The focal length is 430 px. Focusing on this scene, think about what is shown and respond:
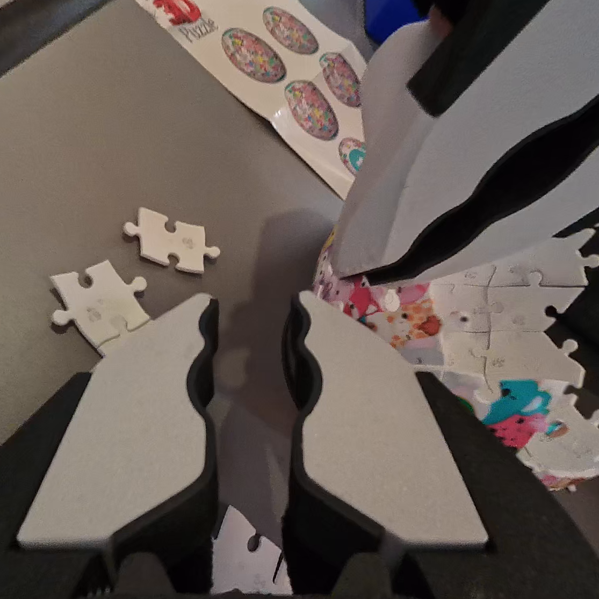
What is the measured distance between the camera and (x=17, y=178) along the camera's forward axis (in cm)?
16.2

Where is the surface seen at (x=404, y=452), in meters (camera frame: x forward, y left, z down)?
(0.076, -0.018, 0.027)

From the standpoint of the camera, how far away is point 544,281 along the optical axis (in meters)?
0.218

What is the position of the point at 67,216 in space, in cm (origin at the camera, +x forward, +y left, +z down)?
(16.7, 9.4, -3.2)

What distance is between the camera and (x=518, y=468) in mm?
74

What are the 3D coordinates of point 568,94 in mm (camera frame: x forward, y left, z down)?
(99, -54, -41)

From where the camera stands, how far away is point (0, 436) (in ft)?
0.402

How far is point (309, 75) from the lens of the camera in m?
0.315

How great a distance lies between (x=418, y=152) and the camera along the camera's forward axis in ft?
0.338

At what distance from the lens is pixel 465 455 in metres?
0.076

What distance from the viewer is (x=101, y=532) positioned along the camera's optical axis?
0.058 m

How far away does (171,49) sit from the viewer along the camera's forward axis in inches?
9.74
